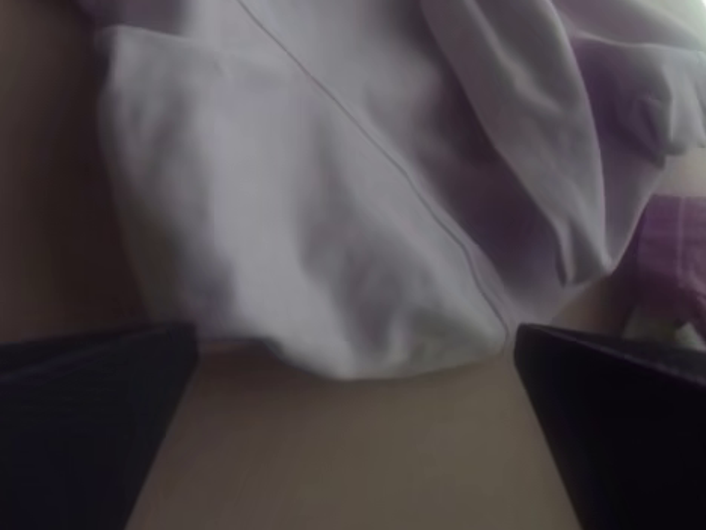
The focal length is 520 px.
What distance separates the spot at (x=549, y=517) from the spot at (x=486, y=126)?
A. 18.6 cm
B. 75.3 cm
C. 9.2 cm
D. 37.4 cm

A

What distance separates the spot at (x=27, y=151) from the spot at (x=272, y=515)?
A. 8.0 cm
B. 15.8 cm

B

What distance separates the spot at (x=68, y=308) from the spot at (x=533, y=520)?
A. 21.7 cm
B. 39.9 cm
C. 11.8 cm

A

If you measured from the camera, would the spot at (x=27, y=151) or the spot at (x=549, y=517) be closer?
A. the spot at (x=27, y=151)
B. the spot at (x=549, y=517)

A

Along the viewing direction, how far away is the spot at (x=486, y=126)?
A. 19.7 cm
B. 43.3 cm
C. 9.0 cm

A

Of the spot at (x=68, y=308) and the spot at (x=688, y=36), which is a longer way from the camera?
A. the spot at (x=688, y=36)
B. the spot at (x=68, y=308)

A

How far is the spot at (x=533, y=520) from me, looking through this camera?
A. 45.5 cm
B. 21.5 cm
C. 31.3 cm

B

